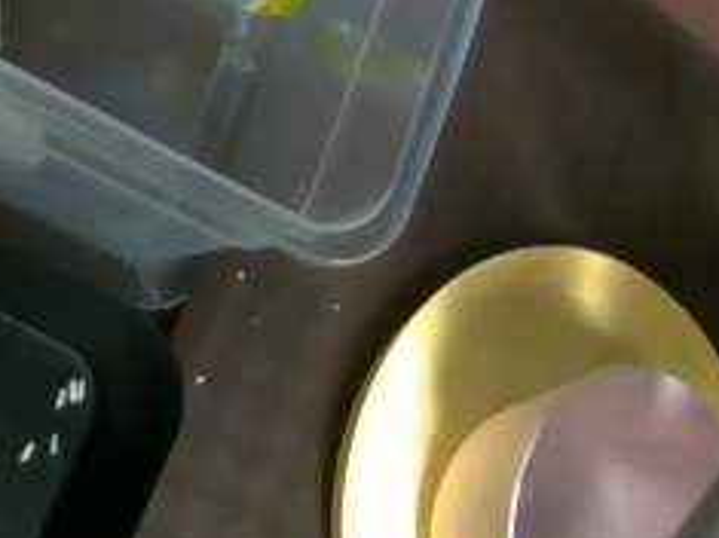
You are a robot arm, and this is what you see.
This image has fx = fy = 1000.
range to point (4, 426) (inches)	10.3
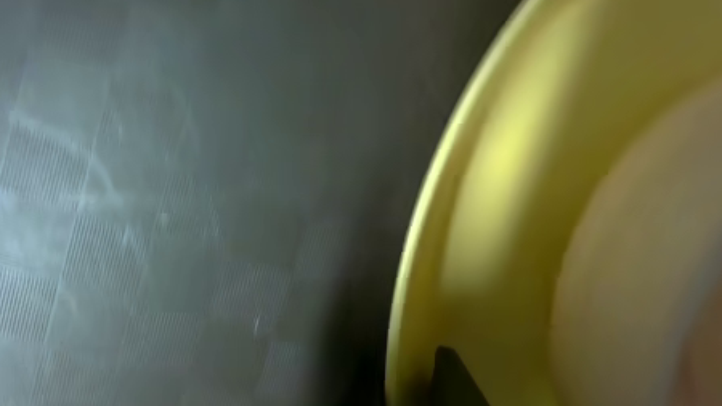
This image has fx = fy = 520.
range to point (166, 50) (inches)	3.4
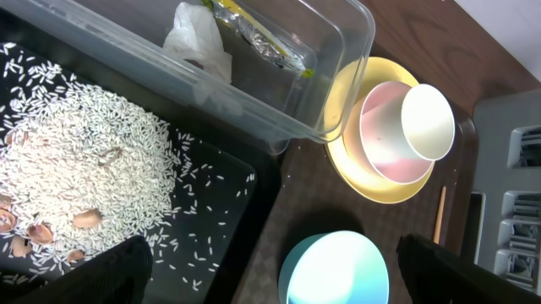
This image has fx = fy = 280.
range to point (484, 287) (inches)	2.3
